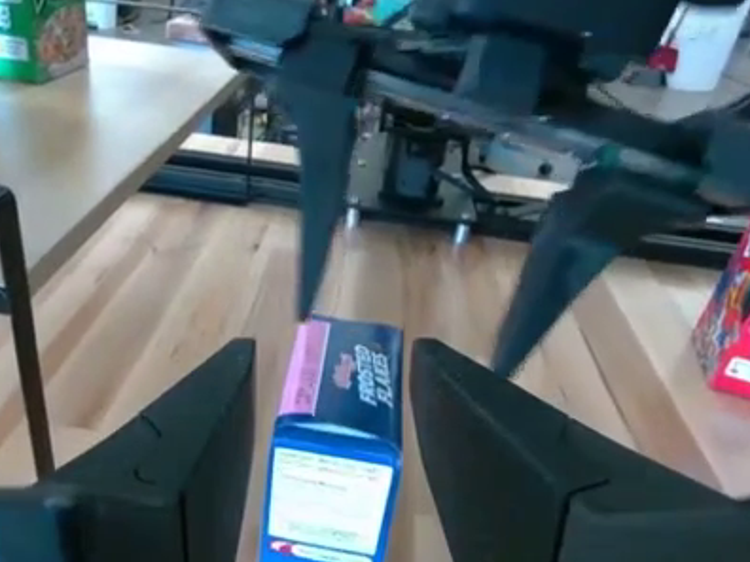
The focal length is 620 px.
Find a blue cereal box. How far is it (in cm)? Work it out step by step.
Position in the image: (334, 447)
Edge pixels: (270, 455), (401, 466)
Size in pixels = √((401 - 270)² + (466 - 455)²) = 131 px
Actual size ≈ 4.0 cm
Distance = focal length × actual size / size in pixels = 620 × 4.0 / 131 = 18.9 cm
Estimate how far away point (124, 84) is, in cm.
43.2
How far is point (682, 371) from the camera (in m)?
0.441
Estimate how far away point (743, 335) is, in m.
0.402
